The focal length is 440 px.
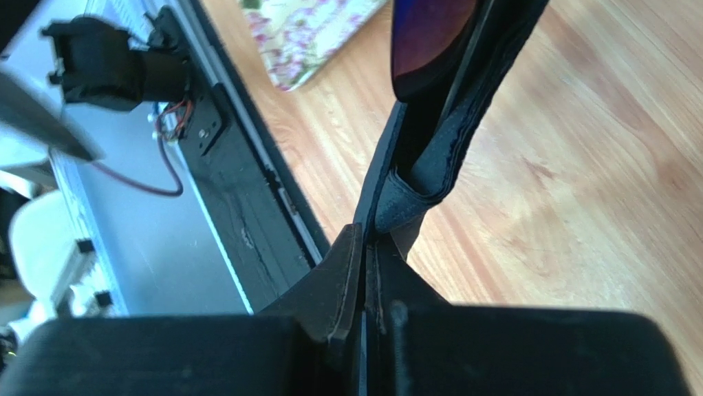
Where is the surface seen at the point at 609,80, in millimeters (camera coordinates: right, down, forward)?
(154, -70, 258)

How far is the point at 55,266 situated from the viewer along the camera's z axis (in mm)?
1351

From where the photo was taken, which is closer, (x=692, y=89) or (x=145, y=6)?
(x=692, y=89)

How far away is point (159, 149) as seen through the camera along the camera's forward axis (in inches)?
24.23

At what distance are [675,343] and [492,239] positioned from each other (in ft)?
0.40

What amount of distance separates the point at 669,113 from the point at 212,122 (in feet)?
1.47

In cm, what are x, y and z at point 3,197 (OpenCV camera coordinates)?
(-266.5, -0.7, 343.8)

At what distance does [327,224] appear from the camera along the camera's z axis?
0.43m

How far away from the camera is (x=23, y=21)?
0.19 metres

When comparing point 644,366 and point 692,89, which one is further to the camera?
point 692,89

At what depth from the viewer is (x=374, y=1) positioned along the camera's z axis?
14.13 inches

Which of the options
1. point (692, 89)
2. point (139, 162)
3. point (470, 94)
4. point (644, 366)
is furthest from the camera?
point (139, 162)

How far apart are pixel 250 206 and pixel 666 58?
40.4 centimetres

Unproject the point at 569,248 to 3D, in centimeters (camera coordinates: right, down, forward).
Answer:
(14.2, 3.3, 28.5)

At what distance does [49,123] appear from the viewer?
0.537ft

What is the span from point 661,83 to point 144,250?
27.58 inches

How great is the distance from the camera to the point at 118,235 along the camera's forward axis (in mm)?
776

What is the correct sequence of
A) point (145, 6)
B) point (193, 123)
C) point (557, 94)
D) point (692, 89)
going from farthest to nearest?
point (145, 6) → point (193, 123) → point (557, 94) → point (692, 89)

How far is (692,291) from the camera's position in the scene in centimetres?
24.4

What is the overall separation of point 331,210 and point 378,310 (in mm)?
347

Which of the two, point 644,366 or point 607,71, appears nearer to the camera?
point 644,366

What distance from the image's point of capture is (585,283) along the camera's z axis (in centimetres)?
28.1

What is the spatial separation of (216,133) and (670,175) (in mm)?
444
